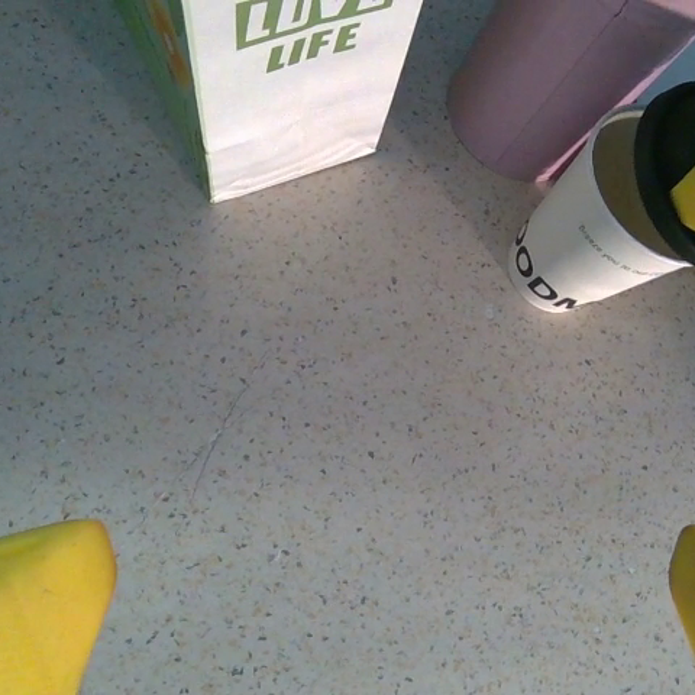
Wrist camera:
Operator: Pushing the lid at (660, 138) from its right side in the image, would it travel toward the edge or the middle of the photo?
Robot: the middle
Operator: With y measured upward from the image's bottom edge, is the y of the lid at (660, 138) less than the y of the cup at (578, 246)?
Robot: no
